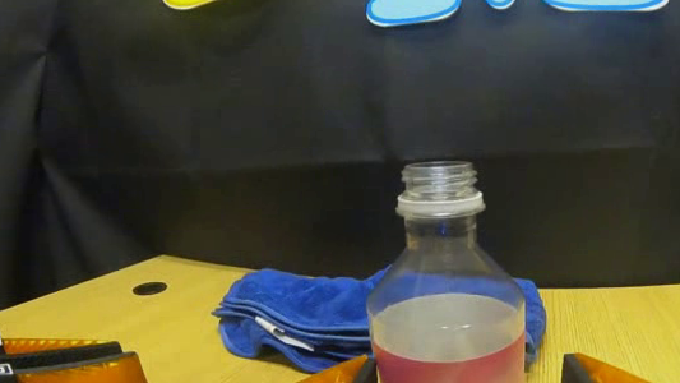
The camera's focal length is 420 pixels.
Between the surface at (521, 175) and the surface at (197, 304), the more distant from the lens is the surface at (197, 304).
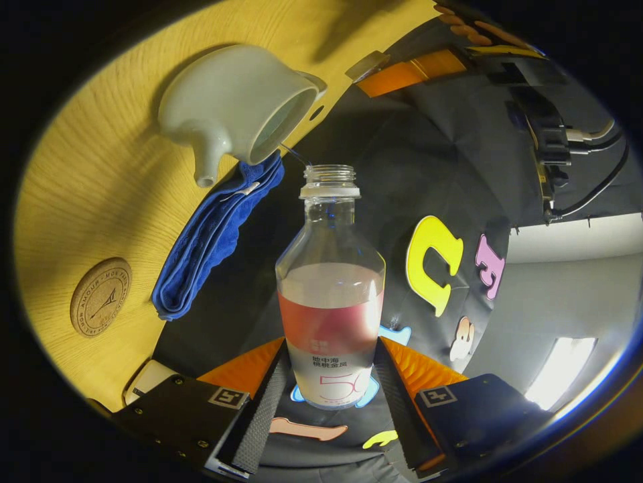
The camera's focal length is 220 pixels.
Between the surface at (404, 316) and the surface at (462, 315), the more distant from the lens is the surface at (462, 315).
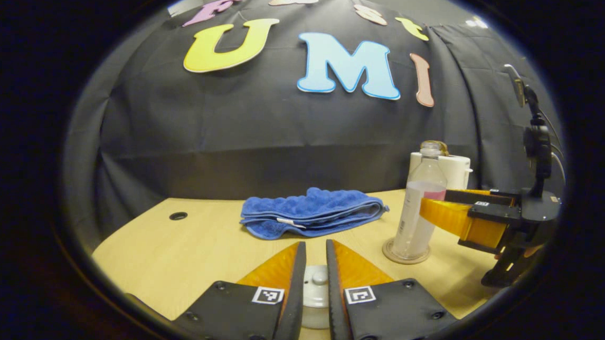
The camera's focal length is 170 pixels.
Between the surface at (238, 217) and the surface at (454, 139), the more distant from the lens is the surface at (454, 139).
